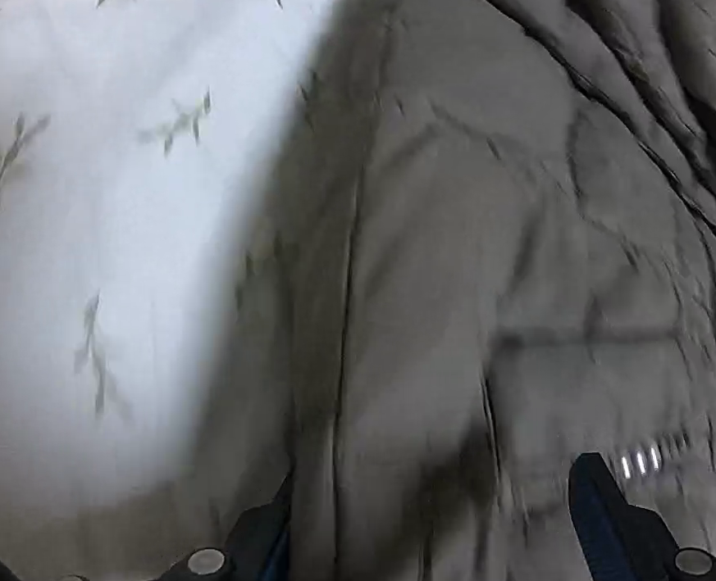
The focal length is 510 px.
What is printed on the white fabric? It has a scattered print of small greenish leafy sprigs.
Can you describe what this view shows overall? A dark grey-brown padded garment with seams and folds fills the right side of the view, next to pale patterned fabric on the left. Two dark gripper fingers reach in from the bottom edge, and a shadow falls across part of the scene.
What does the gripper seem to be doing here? It seems to be reaching toward a garment, perhaps to grasp or fold it.
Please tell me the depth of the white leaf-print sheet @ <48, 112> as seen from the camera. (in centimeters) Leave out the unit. 10.8
